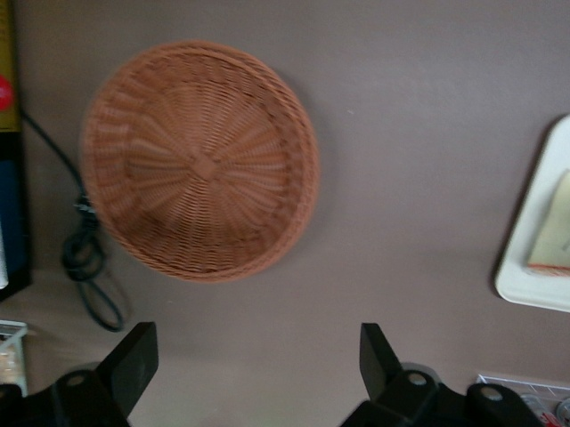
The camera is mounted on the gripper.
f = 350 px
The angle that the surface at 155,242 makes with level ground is 58°.
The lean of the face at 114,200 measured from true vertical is 32°.
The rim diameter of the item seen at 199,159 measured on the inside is 27.3 cm.
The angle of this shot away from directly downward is 15°.
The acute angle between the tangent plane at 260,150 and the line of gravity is 90°.
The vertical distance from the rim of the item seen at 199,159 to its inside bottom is 4.2 cm.
